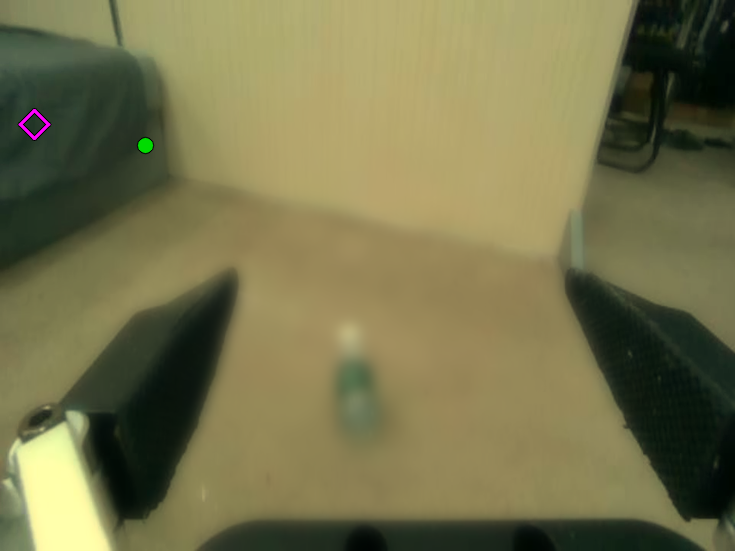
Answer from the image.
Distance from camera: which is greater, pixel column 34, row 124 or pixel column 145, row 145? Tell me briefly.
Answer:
It's pixel column 145, row 145.
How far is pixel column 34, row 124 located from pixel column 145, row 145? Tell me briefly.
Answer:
Around 0.336 m, point to point.
